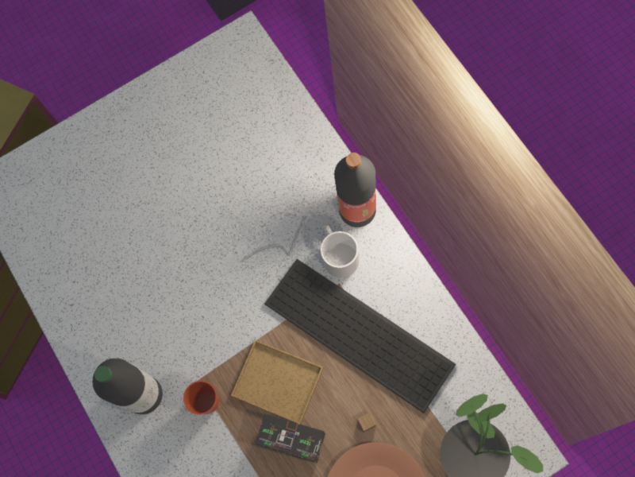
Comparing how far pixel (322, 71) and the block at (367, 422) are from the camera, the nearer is the block at (367, 422).
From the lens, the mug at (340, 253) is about 2.08 metres away.
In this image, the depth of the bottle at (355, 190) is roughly 1.87 metres.
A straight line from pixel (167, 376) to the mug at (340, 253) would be 0.48 metres long.
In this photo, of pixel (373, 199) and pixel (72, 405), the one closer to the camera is pixel (373, 199).
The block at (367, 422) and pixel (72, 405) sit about 1.39 metres from each other.
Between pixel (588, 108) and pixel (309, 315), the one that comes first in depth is pixel (309, 315).
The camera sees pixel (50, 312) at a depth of 2.09 metres.
